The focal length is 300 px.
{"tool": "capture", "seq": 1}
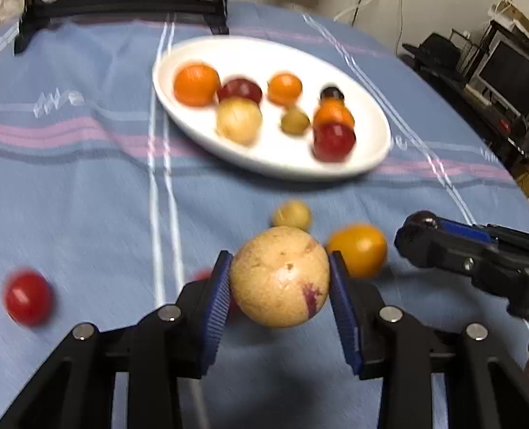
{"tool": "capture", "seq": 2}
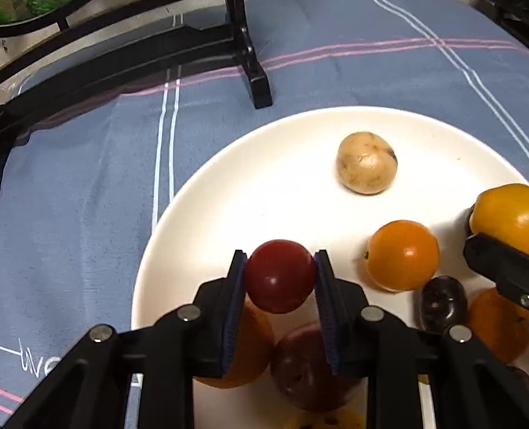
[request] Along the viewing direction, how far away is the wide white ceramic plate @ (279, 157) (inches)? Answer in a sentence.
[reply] The range from the camera to the wide white ceramic plate @ (279, 157) is 7.3in.
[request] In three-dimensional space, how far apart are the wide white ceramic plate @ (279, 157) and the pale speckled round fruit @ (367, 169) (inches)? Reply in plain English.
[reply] Straight-line distance, the wide white ceramic plate @ (279, 157) to the pale speckled round fruit @ (367, 169): 2.2in.
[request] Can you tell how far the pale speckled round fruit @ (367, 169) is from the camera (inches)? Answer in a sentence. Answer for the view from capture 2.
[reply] Seen from the camera, the pale speckled round fruit @ (367, 169) lies at a depth of 6.6in.
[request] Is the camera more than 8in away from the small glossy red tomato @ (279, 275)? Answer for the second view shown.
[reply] No.
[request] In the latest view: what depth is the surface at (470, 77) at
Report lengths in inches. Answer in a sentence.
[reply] The range from the camera to the surface at (470, 77) is 8.9in.
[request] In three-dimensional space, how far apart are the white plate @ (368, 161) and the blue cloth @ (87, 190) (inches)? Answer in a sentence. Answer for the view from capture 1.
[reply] The estimated distance from the blue cloth @ (87, 190) to the white plate @ (368, 161) is 8.8in.
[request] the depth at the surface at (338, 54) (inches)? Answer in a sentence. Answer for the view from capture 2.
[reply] Looking through the camera, the surface at (338, 54) is about 10.4in away.
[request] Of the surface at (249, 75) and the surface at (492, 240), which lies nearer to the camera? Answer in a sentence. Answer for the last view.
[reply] The surface at (249, 75) and the surface at (492, 240) differ in depth, and the closer of them is the surface at (492, 240).
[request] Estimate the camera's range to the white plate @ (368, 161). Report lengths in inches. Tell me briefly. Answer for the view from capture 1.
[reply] From the lens, the white plate @ (368, 161) is about 9.3in away.
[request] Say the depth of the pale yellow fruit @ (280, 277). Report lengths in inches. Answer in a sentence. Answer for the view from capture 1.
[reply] The distance between the lens and the pale yellow fruit @ (280, 277) is 4.0in.
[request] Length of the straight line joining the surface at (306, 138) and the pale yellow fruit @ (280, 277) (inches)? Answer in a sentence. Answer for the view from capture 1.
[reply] As the crow flies, the surface at (306, 138) to the pale yellow fruit @ (280, 277) is 8.2in.
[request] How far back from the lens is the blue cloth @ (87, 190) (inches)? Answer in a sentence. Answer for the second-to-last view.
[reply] The image puts the blue cloth @ (87, 190) at a depth of 7.3in.
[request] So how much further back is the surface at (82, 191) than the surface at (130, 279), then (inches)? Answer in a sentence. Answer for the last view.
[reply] The depth of the surface at (82, 191) exceeds that of the surface at (130, 279) by 1.5in.
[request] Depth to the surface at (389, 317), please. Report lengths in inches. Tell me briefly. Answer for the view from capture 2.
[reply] The camera is separated from the surface at (389, 317) by 3.0in.
